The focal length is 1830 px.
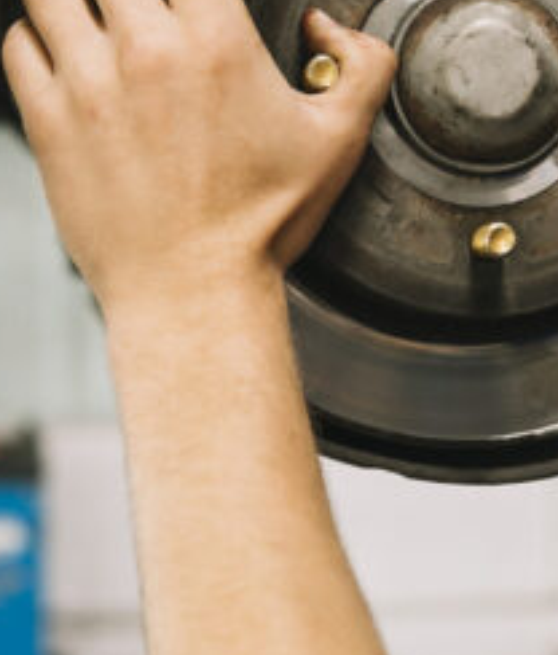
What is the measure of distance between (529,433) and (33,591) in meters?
3.32

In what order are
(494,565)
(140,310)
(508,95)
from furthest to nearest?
1. (494,565)
2. (508,95)
3. (140,310)

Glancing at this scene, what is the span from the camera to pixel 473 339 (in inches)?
27.6

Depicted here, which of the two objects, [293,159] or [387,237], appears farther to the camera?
[387,237]

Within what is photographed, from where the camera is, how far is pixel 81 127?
0.54 meters

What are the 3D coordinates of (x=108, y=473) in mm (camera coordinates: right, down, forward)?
(-383, 327, 4232)

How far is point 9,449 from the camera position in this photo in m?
3.99

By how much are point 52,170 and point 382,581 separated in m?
3.66

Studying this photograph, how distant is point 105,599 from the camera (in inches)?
164

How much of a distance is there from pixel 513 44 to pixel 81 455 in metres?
3.64

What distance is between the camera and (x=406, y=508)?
413 cm

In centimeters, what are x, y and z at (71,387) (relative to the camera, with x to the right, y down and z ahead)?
(-48, 14, 435)

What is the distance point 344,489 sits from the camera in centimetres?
413

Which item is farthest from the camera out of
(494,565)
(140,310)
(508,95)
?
(494,565)

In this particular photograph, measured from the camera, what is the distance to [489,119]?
2.11ft

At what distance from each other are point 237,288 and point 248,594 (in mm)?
89

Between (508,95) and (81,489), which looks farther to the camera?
(81,489)

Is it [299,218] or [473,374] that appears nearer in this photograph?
[299,218]

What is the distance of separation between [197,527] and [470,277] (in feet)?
0.69

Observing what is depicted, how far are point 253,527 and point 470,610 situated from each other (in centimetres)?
376

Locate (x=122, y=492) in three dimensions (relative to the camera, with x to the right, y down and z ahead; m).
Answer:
(-0.35, 0.37, 4.19)

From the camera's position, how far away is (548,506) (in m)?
4.17

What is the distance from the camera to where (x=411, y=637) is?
4.16m
